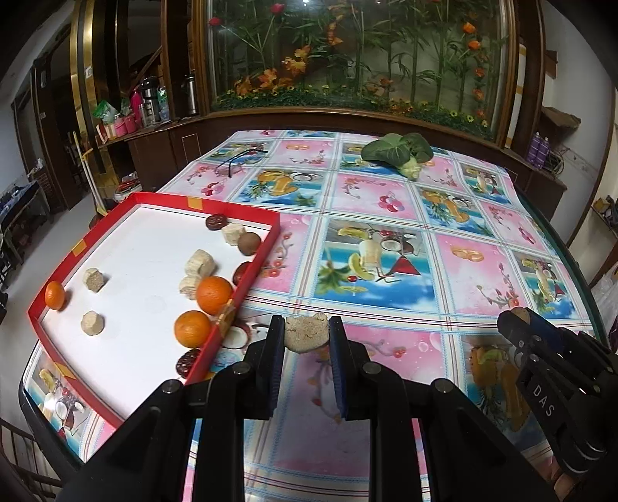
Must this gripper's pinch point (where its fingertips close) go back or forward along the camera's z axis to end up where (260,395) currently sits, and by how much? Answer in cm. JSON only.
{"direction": "back", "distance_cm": 6.4}

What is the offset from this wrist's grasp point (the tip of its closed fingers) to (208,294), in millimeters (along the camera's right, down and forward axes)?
(-78, -8, 47)

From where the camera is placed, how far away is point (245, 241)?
0.796 ft

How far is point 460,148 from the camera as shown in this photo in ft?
3.350

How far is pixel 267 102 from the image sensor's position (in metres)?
1.114

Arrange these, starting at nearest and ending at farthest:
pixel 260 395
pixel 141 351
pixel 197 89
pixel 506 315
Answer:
pixel 260 395
pixel 506 315
pixel 141 351
pixel 197 89

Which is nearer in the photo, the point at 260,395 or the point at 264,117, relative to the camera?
the point at 260,395

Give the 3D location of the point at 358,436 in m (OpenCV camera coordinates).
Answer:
(0.036, 0.120, 0.128)

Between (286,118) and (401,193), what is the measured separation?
1030mm

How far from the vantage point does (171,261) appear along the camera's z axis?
236 millimetres

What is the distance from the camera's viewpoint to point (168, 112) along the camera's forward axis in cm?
115.2

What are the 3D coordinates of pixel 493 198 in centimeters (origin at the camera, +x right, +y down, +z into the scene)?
(41.3, -13.8, 39.1)

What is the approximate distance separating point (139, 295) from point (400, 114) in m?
1.368

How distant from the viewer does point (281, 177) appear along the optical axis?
39.8 cm

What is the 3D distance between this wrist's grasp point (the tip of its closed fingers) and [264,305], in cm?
8.9

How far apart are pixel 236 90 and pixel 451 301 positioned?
58.64 inches

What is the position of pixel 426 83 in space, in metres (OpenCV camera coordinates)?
(0.671, -0.983, 0.920)

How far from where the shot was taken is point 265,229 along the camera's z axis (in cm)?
27.5

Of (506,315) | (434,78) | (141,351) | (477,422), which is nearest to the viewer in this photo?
(477,422)

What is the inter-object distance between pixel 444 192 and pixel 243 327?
41.2 centimetres

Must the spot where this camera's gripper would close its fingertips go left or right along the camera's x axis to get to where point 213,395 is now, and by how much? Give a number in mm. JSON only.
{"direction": "left", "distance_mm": 27}

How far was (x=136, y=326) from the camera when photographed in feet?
0.575

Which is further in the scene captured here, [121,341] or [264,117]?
[264,117]

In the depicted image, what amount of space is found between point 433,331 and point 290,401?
138 mm

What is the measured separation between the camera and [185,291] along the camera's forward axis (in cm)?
19.6

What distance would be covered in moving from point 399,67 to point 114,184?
2311 millimetres

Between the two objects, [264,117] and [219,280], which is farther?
[264,117]
